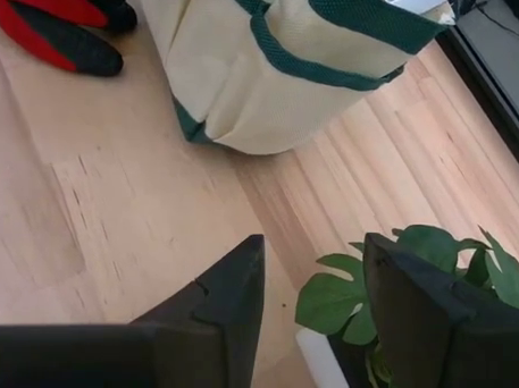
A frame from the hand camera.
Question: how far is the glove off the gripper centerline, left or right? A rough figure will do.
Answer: Should be 161 millimeters left.

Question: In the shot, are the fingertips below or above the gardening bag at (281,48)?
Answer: The fingertips appear below the gardening bag at (281,48) in the shot.

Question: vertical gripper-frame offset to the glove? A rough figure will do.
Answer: Target offset 80 millimeters up.

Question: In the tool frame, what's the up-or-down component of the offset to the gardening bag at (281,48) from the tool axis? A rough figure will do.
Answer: Shift 55 millimeters up to line up.

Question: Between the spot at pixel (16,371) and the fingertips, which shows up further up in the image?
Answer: In the image, the fingertips appear further up.

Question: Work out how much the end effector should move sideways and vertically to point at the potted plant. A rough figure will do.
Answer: 10 millimeters right and 45 millimeters down to line up with the potted plant.

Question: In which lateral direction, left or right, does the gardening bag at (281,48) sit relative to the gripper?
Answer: Left for the gardening bag at (281,48).

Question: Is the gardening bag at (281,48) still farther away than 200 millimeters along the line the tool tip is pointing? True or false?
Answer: false

